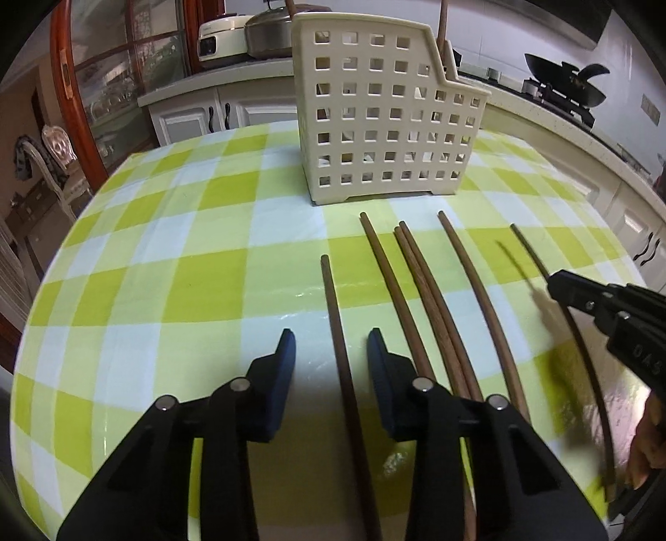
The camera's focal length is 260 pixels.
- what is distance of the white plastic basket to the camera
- About 14.7 centimeters
